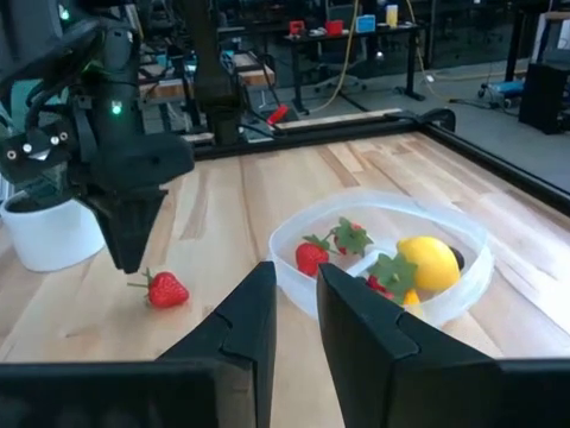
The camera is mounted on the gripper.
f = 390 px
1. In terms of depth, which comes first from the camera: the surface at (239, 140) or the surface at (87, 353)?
That's the surface at (87, 353).
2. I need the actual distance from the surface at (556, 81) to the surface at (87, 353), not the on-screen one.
Around 3466 millimetres.
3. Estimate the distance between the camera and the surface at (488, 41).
I'd estimate 4309 millimetres.
